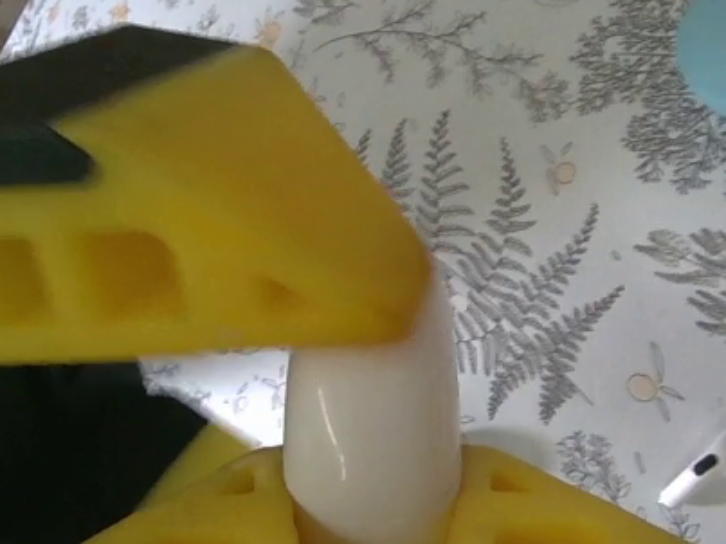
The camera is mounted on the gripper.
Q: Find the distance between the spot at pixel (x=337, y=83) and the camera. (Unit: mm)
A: Roughly 307 mm
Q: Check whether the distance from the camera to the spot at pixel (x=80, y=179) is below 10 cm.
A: Yes
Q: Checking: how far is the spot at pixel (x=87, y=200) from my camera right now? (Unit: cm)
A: Roughly 6.5 cm
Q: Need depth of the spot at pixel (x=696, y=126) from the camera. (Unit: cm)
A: Roughly 21.1 cm
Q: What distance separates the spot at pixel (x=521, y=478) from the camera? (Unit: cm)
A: Roughly 8.4 cm
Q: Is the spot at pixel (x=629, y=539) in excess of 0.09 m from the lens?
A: No
